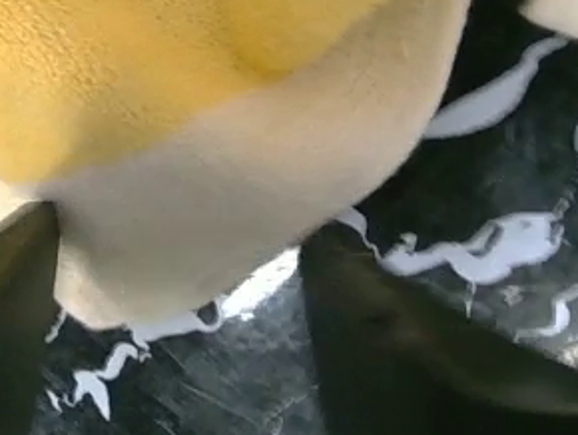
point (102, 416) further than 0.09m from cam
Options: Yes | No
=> Yes
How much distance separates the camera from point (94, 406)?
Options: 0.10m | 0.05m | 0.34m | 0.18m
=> 0.18m
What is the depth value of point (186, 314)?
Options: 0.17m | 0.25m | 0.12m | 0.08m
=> 0.17m
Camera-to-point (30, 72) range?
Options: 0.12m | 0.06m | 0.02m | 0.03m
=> 0.12m
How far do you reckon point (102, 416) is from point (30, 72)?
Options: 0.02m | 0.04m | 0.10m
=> 0.10m
